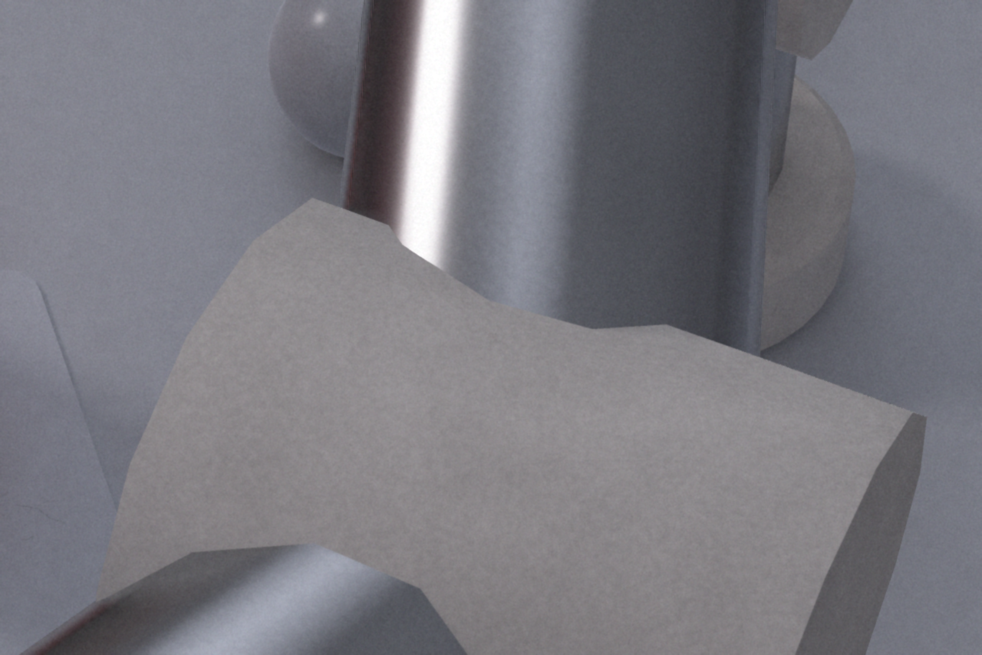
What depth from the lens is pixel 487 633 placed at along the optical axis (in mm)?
304

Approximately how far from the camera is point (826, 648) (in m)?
0.32

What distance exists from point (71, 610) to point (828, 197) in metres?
0.22

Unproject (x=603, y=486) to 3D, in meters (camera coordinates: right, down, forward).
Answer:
(0.012, 0.018, 0.305)

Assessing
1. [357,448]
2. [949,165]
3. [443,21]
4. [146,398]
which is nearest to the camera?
[357,448]

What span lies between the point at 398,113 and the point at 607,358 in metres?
0.05

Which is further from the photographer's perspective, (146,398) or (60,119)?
(60,119)

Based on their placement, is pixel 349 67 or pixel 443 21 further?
pixel 349 67

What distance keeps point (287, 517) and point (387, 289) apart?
0.101 feet

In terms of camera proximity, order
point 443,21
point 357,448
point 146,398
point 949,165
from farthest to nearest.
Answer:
point 949,165 → point 146,398 → point 443,21 → point 357,448

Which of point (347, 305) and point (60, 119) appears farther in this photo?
point (60, 119)

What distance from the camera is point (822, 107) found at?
0.74m

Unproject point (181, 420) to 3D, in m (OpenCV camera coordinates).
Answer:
(-0.035, 0.011, 0.316)

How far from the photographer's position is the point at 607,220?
331mm

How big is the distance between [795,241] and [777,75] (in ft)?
0.17

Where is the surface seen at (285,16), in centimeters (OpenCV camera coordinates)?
(-5.6, -8.4, 75.0)

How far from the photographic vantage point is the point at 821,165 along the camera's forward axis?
731 millimetres

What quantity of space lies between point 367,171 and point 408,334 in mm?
36

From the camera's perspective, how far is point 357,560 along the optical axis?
1.010 ft

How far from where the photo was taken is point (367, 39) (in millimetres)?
361

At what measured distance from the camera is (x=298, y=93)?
746 millimetres

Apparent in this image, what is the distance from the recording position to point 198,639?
0.986 ft

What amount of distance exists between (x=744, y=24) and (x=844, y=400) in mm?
60
